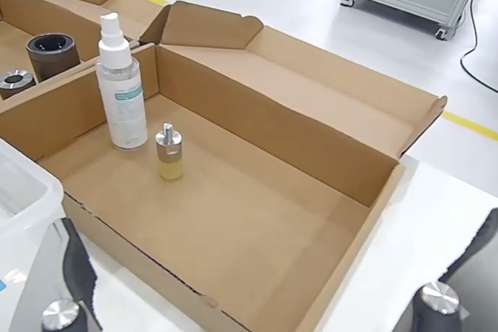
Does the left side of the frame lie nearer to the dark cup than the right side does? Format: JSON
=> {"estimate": "yes"}
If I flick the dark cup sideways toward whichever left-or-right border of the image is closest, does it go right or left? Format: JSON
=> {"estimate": "left"}
